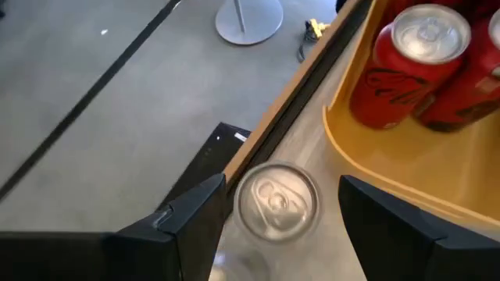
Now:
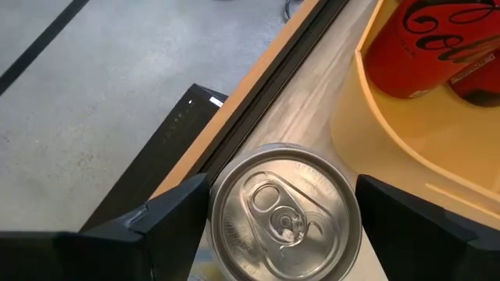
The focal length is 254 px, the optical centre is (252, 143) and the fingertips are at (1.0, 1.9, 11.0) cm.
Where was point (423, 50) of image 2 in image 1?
[379, 96]
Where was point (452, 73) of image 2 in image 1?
[408, 111]
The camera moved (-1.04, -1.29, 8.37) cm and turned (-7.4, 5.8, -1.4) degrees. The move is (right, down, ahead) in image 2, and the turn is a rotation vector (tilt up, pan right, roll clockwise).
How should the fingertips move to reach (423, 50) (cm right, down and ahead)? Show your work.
Same point in image 1: (379, 96)
Lens distortion: small
With the camera's turn undone = (379, 96) rotated by (7.4, -5.8, 1.4) degrees = (353, 67)
Parallax in x = 353 - 423 = -70 px
Pixels from centre = 353 - 252 = 101 px
Depth = (focal length · move right - pixels from centre · move ahead) / parallax = (254 · (-1.04) - 101 · 8.37) / (-70) = (-264.16 - 845.37) / (-70) = -1109.53 / (-70) = 15.9 cm
Right of the camera ≈ 10.9 cm
Down from the camera ≈ -5.9 cm
Offset = (right, down, depth) - fingertips = (10.9, -5.9, 15.9) - (1.0, 1.9, 11.0) = (9.9, -7.8, 4.9) cm
Between the fingers? no
